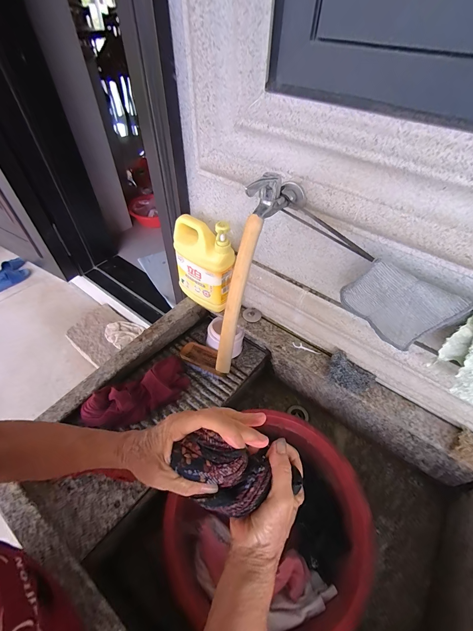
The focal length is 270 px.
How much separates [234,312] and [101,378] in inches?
13.98

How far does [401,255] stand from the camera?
415mm

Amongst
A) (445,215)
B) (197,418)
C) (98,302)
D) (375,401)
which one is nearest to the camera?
(197,418)

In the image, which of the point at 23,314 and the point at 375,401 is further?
the point at 23,314

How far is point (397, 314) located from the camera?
401mm

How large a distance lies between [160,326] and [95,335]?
37.11 inches

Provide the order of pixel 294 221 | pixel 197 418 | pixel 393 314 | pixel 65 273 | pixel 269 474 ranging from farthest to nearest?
pixel 65 273 → pixel 294 221 → pixel 393 314 → pixel 269 474 → pixel 197 418

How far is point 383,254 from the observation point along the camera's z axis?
1.408 feet

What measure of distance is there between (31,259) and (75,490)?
1777mm

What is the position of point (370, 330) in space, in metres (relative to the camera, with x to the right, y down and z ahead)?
(0.254, 0.029, 0.518)

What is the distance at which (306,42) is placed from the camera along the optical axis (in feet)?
1.107

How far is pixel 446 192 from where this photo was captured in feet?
1.070

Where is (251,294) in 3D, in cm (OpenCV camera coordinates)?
(3.7, -5.2, 68.6)

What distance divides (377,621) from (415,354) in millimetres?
507

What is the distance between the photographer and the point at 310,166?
15.95 inches

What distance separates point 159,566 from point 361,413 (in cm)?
60.5

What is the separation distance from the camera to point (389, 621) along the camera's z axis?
50.7 cm

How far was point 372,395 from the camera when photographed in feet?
1.886

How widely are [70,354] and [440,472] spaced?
1.629m

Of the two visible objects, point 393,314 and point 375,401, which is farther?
point 375,401

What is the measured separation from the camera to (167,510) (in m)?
0.527

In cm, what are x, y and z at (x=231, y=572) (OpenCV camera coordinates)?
(-0.5, 25.2, 26.7)

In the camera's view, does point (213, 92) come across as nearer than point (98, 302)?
Yes
